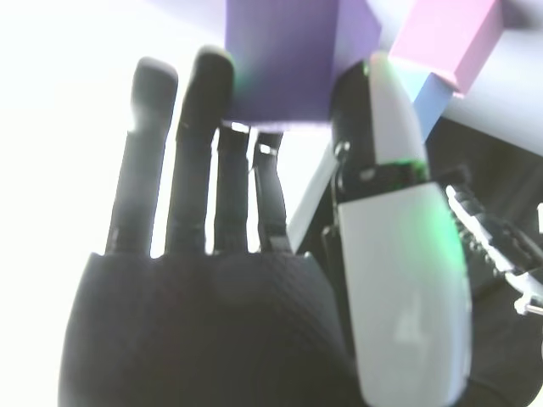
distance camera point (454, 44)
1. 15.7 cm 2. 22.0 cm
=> 2. 22.0 cm
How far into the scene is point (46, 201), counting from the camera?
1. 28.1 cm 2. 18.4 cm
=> 1. 28.1 cm
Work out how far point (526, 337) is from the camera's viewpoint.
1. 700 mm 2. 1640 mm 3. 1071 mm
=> 1. 700 mm
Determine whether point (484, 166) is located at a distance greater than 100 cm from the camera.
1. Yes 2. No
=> 2. No
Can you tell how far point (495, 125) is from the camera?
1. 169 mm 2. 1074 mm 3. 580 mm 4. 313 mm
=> 3. 580 mm
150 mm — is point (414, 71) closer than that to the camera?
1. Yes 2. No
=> 2. No
